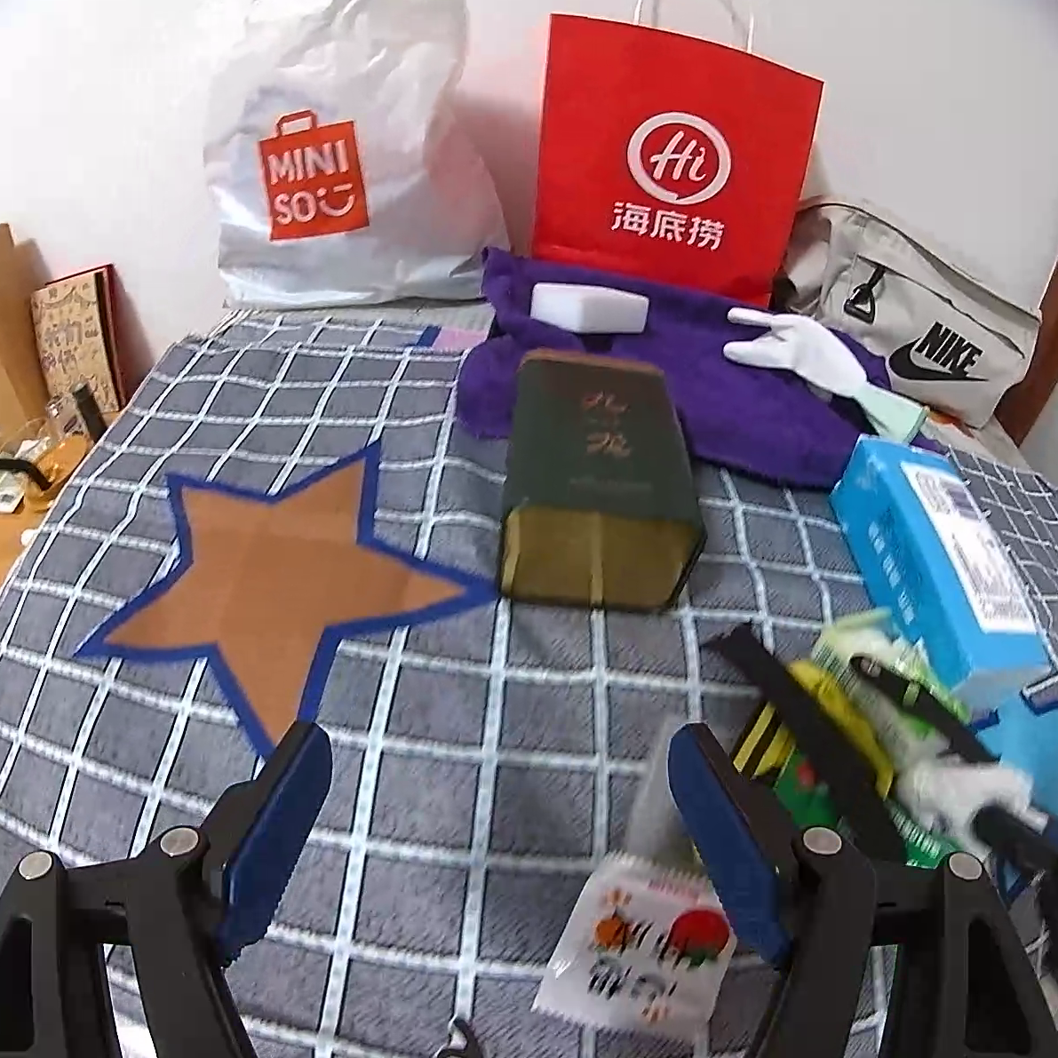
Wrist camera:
Let's figure out how wide the dark green tin at (599, 487) is. Answer in centimetres.
Answer: 7.7 centimetres
Length of the straight line joining the dark green tin at (599, 487) and the red paper bag at (674, 149) in centimetres?
Answer: 35.0 centimetres
closer one? the white block at (590, 309) / the dark green tin at (599, 487)
Answer: the dark green tin
Which one is more in the foreground, the orange star at (279, 584) or the purple towel at (741, 398)?
Answer: the orange star
How far is the red paper bag at (674, 149) from where the picture was taken in centimetres?
Answer: 31.7 centimetres
Which of the two, the white glove at (794, 345) or the white tomato-print sachet at (643, 940), is further from the camera?
Answer: the white glove
